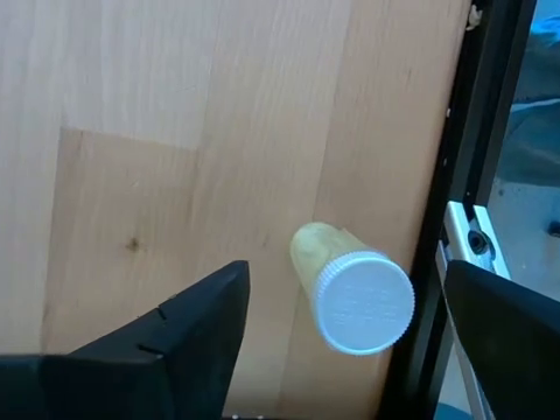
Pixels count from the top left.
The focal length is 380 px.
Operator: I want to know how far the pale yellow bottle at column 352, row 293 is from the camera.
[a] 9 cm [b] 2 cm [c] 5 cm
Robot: a
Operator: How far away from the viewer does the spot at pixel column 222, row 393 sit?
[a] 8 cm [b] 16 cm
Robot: a
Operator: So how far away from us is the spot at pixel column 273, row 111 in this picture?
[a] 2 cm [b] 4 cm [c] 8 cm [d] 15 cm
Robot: d
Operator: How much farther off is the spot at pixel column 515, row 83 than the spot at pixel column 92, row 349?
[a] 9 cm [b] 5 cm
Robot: a
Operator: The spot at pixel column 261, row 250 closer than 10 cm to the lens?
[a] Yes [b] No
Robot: b
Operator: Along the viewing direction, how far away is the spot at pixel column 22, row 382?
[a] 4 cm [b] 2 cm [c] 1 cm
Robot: a
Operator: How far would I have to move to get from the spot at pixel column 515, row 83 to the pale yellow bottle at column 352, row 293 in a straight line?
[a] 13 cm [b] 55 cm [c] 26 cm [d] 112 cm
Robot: a
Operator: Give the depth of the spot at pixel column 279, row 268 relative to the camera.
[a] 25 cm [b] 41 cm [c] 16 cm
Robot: c
